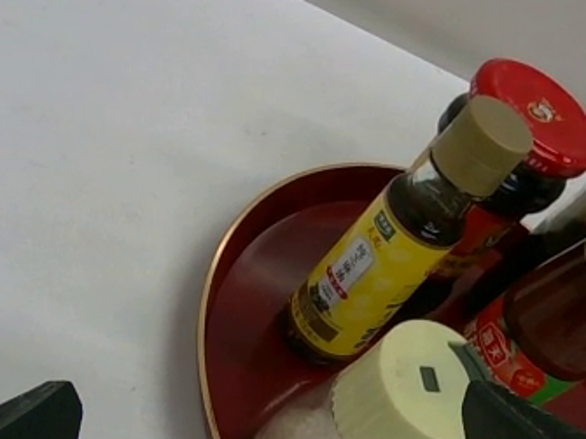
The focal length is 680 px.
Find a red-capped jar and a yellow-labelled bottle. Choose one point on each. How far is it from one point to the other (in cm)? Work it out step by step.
Red-capped jar: at (565, 144), depth ≈ 29.3 cm
Yellow-labelled bottle: at (410, 228), depth ≈ 26.8 cm
Difference in the image plane ≈ 8.2 cm
Depth difference = 29.3 − 26.8 = 2.5 cm
Total distance = √(difference in the image plane² + depth difference²) = √(8.2² + 2.5²) = 8.6 cm
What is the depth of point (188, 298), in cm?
33.8
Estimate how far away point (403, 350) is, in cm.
22.6
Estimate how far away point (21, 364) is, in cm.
28.4
